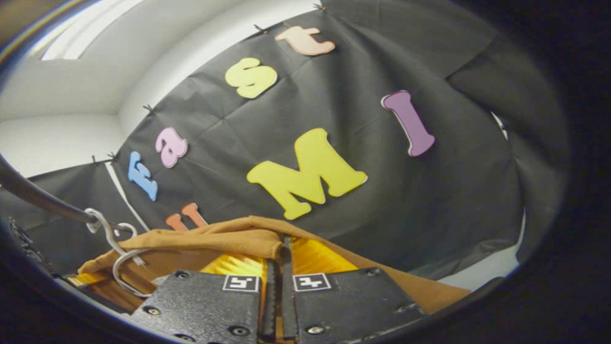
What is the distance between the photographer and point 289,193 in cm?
72.2

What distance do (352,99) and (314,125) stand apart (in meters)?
0.18

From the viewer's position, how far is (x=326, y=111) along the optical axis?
0.62m

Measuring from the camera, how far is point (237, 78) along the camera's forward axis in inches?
24.72

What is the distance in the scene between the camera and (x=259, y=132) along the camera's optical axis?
67.2cm

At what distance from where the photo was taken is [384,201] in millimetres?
675

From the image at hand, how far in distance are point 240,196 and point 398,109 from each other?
743mm

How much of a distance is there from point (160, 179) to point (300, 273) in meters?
0.98

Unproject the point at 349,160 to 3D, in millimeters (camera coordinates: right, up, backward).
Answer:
(160, 46, -659)

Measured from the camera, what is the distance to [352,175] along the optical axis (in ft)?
2.20

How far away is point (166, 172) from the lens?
2.386 feet

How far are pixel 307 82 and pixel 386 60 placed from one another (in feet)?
1.14

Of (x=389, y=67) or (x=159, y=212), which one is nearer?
(x=389, y=67)

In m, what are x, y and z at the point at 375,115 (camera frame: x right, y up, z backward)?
(0.256, 0.221, -0.592)

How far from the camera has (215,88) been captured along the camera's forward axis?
64.7 cm

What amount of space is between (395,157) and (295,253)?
0.63 metres

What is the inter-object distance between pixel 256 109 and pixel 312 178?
36.4 cm

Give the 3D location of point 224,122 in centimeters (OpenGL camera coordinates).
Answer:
(-32.1, 23.2, -68.1)

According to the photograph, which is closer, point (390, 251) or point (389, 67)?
point (389, 67)

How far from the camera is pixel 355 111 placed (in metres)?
0.60

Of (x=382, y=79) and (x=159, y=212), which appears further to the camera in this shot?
(x=159, y=212)
